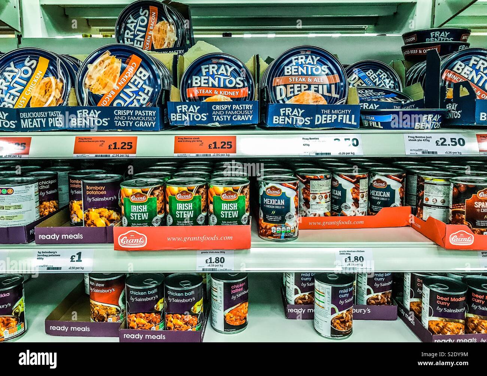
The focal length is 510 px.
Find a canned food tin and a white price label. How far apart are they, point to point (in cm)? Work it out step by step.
Canned food tin: at (333, 304), depth ≈ 92.5 cm
White price label: at (440, 144), depth ≈ 85.7 cm
Difference across the image ≈ 33.0 cm
Depth difference = 92.5 − 85.7 = 6.8 cm
Distance = √(difference across the image² + depth difference²) = √(33.0² + 6.8²) = 33.7 cm
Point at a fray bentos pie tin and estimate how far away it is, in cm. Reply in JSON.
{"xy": [118, 78], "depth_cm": 91.0}
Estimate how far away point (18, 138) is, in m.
0.855
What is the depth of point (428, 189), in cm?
89.8
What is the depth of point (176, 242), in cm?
84.4
